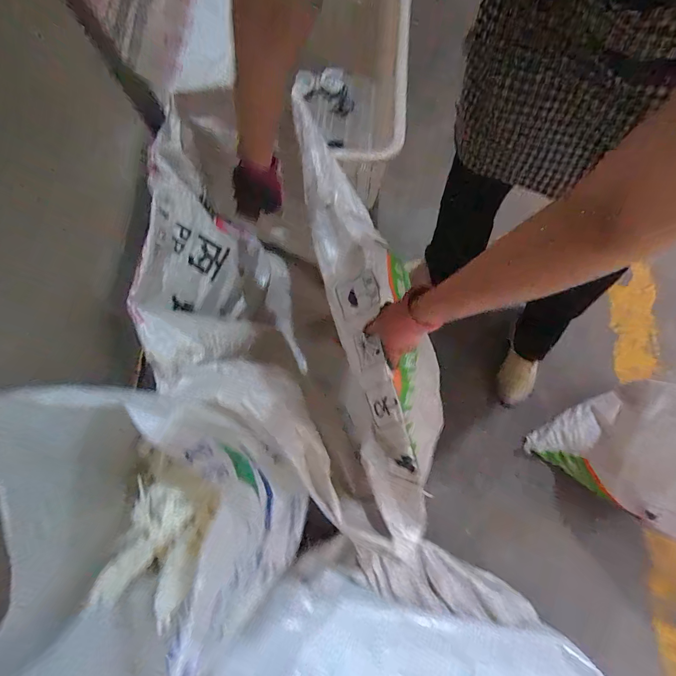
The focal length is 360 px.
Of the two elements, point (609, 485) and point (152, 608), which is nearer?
point (152, 608)

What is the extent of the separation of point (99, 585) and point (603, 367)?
1.221m

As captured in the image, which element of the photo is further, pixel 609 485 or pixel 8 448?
pixel 609 485

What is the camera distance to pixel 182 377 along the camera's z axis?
22.54 inches

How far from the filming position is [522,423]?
100.7 centimetres

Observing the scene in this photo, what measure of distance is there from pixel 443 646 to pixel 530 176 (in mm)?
888

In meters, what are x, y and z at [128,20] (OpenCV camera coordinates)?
(-0.510, -0.774, 0.882)

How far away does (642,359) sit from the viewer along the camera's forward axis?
100.5 centimetres

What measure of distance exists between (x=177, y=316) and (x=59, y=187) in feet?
0.932

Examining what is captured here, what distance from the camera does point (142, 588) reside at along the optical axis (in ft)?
1.844

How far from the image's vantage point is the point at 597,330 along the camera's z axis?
101.7 centimetres

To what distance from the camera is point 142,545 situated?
2.006 ft

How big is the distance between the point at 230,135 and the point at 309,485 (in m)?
0.668

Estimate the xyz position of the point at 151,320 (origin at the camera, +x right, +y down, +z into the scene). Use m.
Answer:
(-0.296, -0.028, 0.572)

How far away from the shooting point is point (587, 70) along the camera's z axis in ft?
1.411

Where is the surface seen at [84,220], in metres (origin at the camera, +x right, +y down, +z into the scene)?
(-0.377, -0.174, 0.539)

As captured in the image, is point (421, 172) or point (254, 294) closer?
point (254, 294)

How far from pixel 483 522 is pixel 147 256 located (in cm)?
98.0

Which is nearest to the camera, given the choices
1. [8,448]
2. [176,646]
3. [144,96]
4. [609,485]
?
[176,646]

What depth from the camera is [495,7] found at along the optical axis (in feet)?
1.496

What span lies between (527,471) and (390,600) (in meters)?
0.475

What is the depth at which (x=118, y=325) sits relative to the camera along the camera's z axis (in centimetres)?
64.2

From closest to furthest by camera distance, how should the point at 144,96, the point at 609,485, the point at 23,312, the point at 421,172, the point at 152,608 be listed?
the point at 23,312
the point at 152,608
the point at 144,96
the point at 609,485
the point at 421,172
